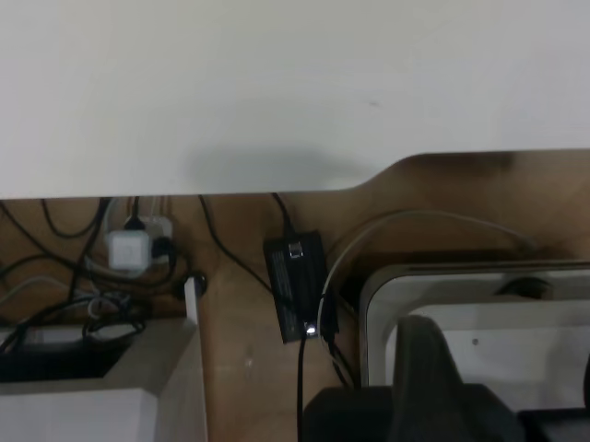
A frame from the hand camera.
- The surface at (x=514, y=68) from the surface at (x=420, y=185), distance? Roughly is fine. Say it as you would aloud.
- Seventy-six centimetres
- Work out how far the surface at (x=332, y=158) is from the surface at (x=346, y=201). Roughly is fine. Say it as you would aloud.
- Seventy-six centimetres
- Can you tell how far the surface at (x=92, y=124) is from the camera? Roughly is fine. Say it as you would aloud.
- Forty centimetres
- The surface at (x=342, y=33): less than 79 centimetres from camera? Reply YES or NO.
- YES
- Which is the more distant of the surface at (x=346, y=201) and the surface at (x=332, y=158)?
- The surface at (x=346, y=201)
